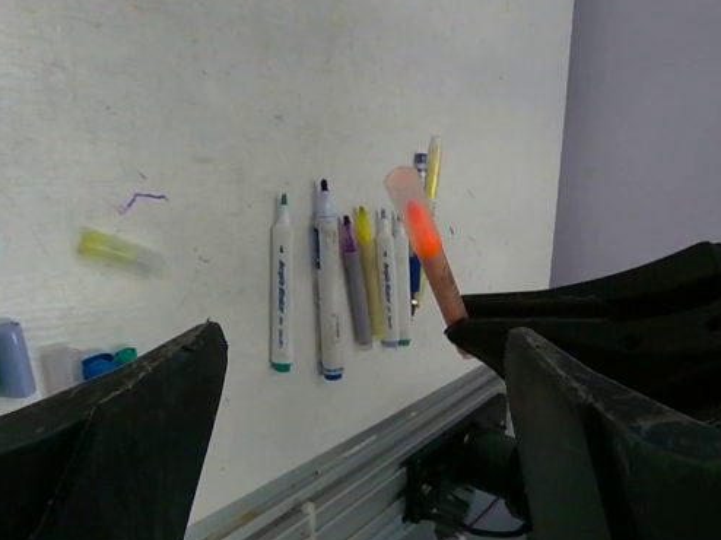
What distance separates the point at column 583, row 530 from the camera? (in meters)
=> 0.089 meters
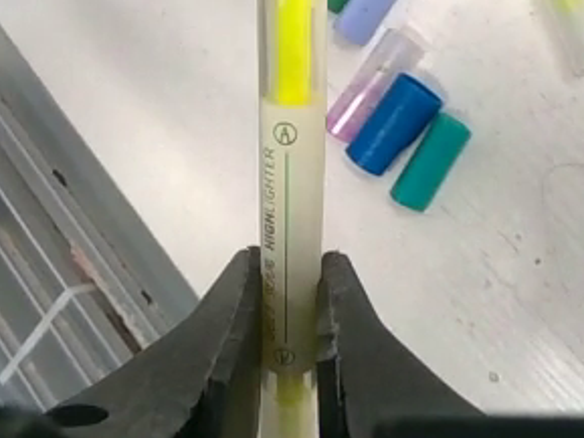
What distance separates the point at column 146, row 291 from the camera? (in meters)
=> 0.320 meters
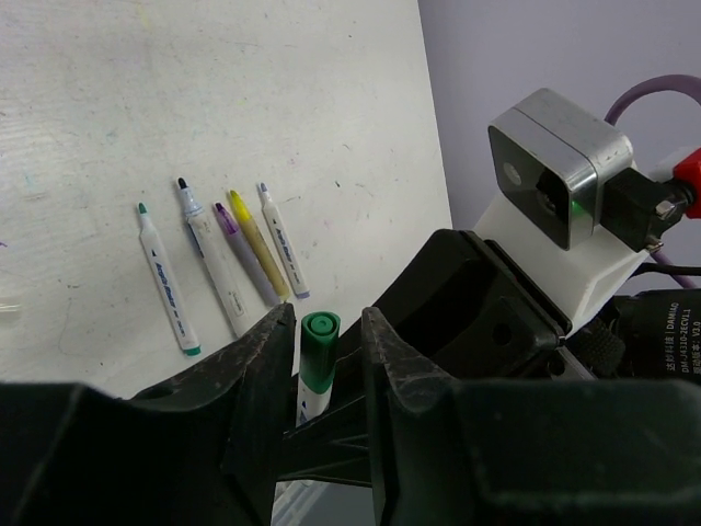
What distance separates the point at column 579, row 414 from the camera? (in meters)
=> 0.032 meters
